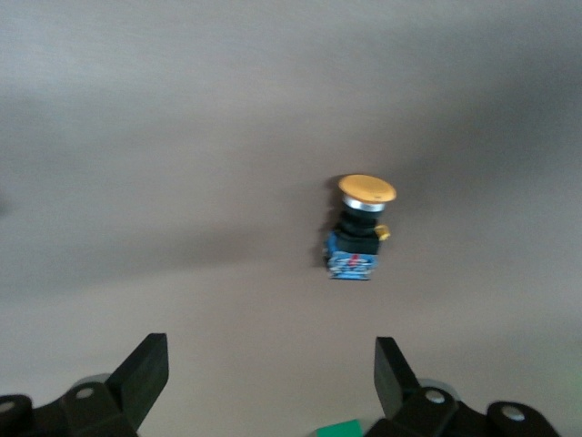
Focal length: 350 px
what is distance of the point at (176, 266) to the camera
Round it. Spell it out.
eleven inches

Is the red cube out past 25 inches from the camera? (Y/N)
not in view

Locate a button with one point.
(358, 228)

